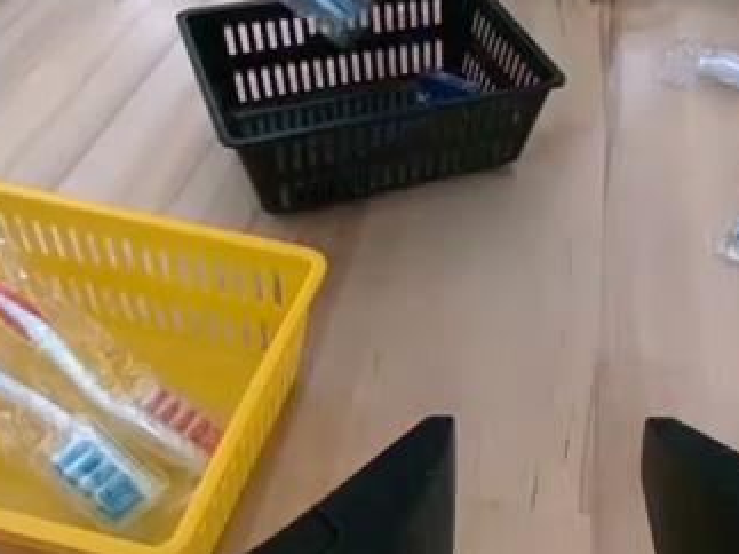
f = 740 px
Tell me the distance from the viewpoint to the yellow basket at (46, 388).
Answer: 25.3 centimetres
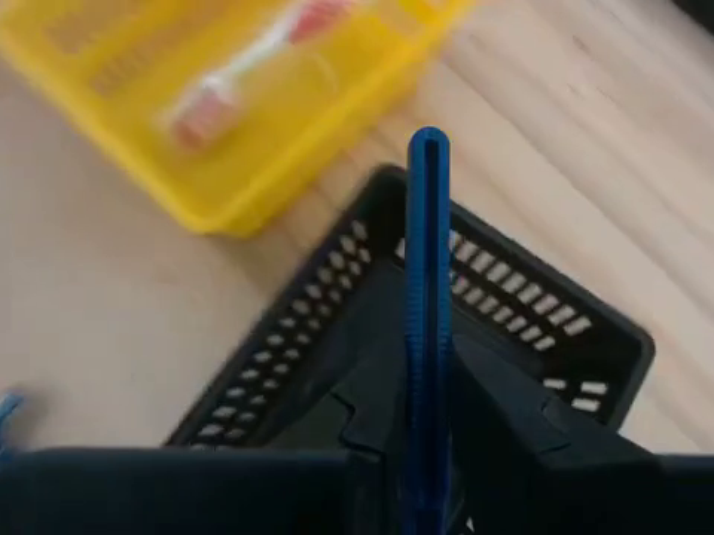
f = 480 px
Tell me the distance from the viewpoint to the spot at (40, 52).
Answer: 18.6 centimetres
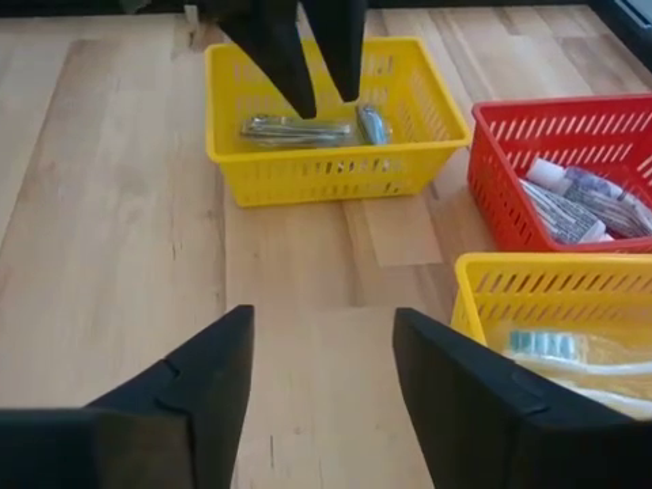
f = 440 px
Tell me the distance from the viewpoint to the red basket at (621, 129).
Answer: 31.8 centimetres
